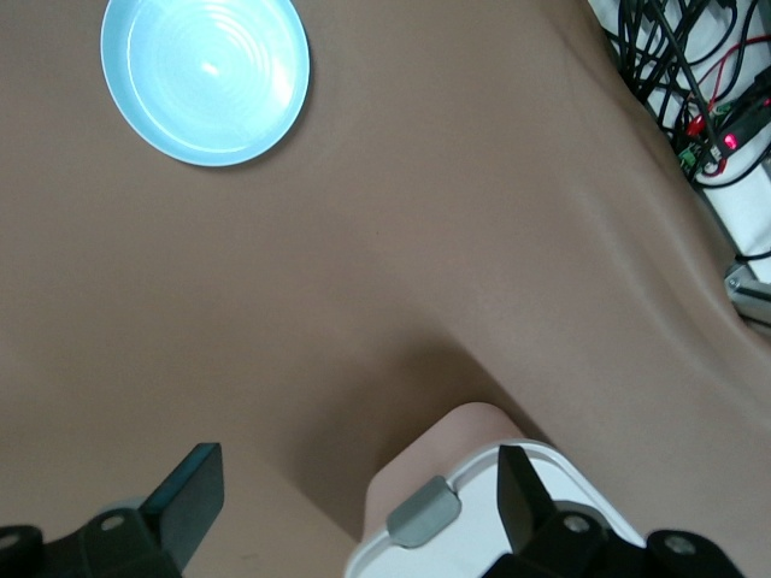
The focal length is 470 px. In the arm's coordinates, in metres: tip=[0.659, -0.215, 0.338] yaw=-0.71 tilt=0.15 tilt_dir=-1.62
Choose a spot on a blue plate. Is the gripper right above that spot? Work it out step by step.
Blue plate: pixel (204, 77)
Where the gripper would land: (350, 288)
Offset right in the picture ≈ -0.132 m
Offset up in the picture ≈ 0.210 m
Picture right, in the arm's axes = (cos(yaw), sin(yaw)) = (cos(-0.71), sin(-0.71)) = (0.758, -0.652)
Picture up, in the arm's axes = (-sin(yaw), cos(yaw)) = (0.652, 0.758)
Move = offset right · picture right + offset up · picture up = -0.132 · (0.758, -0.652) + 0.210 · (0.652, 0.758) = (0.037, 0.245) m
New position = tip + move = (0.659, -0.215) + (0.037, 0.245) = (0.696, 0.030) m
Distance to move = √(0.037² + 0.245²) = 0.248 m
Lined up (within 0.02 m)? 0.248 ≥ 0.02, so no
